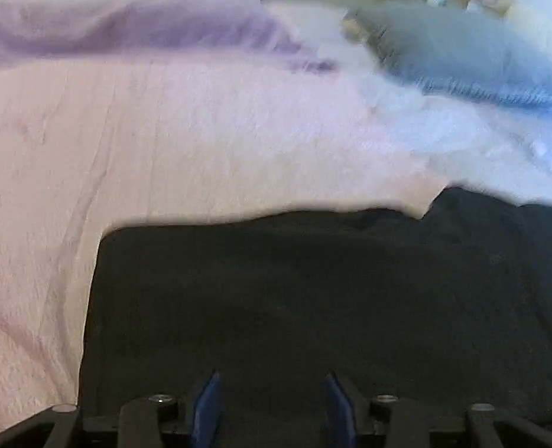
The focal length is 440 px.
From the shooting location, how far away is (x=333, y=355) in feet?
0.678

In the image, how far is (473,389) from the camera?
208 millimetres

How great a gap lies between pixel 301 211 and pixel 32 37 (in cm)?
53.0

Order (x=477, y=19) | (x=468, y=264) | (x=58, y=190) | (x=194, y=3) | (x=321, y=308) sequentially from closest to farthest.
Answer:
(x=321, y=308) < (x=468, y=264) < (x=58, y=190) < (x=194, y=3) < (x=477, y=19)

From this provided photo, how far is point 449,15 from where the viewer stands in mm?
809

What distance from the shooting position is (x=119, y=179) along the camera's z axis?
0.367m

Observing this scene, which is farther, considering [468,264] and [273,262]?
[468,264]

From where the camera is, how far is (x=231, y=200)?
36.4 cm

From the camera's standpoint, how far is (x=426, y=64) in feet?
2.350

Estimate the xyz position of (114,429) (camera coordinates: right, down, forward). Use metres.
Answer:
(-0.035, 0.043, 0.082)

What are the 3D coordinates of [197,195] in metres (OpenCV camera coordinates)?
(-0.065, -0.024, 0.363)

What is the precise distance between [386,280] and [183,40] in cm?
54.5

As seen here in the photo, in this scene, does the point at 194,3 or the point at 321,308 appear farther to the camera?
the point at 194,3

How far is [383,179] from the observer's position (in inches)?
17.50

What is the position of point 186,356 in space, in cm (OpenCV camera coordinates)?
(-4.1, 5.9, 19.0)

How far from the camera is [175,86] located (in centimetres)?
54.3

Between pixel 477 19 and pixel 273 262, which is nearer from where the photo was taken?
pixel 273 262

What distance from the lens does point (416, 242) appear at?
29.0 centimetres

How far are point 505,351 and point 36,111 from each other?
1.682ft

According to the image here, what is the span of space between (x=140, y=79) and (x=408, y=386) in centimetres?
50.5

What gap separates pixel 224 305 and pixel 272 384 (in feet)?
0.159

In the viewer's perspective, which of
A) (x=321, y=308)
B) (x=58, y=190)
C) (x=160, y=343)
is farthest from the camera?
(x=58, y=190)
